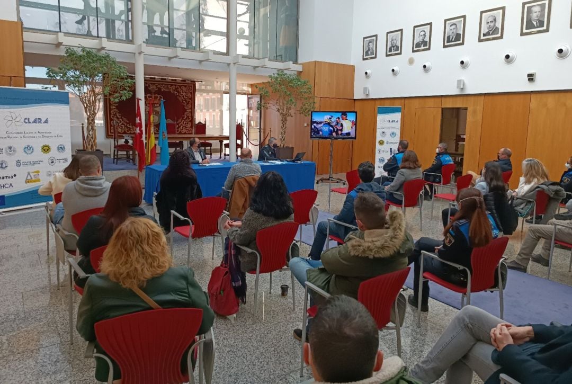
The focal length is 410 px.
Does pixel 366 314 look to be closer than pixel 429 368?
Yes

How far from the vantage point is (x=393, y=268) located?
2396mm

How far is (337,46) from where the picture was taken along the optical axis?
1247 cm

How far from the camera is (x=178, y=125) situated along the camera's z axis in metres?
15.6

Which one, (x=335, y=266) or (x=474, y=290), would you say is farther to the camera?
(x=474, y=290)

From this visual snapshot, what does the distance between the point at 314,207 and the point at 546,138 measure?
6692 millimetres

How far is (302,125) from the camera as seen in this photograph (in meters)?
12.8

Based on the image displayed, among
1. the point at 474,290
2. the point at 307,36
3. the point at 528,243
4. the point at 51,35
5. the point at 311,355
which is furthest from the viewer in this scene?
the point at 307,36

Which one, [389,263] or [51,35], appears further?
[51,35]

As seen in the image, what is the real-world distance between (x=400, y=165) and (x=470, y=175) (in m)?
1.27

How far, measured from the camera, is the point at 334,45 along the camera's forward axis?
12.4m

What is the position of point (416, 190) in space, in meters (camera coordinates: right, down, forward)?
(1.92, -0.02, 6.12)

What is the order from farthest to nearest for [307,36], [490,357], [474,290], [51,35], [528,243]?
1. [307,36]
2. [51,35]
3. [528,243]
4. [474,290]
5. [490,357]

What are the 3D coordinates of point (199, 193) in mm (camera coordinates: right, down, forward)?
(-1074, 20, 5164)

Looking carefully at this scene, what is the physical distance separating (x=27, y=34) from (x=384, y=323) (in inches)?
364

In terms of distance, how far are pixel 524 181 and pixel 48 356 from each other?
5798 millimetres

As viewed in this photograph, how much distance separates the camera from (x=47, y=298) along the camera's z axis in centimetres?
364

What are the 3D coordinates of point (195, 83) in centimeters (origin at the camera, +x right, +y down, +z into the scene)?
(-348, -414, 1586)

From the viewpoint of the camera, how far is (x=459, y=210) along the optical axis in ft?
10.1

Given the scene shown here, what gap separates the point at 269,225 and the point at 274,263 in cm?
32

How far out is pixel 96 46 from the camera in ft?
30.3

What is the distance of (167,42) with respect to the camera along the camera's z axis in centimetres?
1091

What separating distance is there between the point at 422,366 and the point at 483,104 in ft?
29.1
